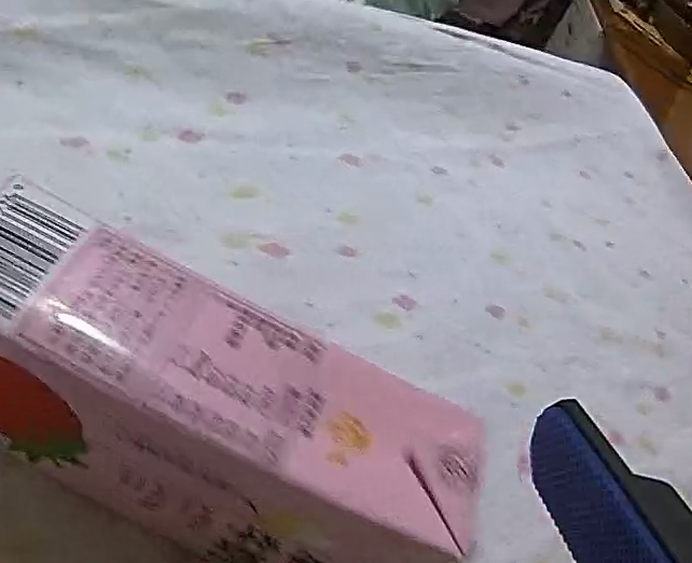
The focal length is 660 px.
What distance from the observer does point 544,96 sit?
0.398m

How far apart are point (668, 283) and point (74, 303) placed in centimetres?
32.3

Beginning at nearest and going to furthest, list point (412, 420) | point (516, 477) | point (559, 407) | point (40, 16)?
point (559, 407) < point (412, 420) < point (516, 477) < point (40, 16)

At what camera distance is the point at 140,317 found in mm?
122

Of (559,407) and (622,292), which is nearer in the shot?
(559,407)

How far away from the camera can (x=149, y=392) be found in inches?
4.47

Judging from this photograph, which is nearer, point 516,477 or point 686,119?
point 516,477

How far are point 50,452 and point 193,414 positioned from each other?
0.140 ft

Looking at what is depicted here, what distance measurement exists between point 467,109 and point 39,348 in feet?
0.973

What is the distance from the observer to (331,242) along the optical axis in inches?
9.55

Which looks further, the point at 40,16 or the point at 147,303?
the point at 40,16

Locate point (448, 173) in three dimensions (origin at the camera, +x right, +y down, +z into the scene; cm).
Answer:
(5.0, -5.1, 31.1)

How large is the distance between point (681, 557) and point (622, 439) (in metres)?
0.180

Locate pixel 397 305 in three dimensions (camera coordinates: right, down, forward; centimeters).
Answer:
(1.8, 0.9, 23.5)

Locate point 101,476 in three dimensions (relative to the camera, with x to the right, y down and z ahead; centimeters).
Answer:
(-5.1, 4.3, 13.2)

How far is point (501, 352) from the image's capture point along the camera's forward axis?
243mm

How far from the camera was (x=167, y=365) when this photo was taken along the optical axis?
0.388ft

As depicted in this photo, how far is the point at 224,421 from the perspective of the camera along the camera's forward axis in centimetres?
11.7

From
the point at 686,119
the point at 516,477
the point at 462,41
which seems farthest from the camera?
the point at 686,119

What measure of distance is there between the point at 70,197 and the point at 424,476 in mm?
143

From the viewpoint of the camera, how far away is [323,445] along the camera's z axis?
0.404 feet

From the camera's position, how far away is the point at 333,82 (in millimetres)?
309

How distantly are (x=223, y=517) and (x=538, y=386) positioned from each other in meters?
0.146
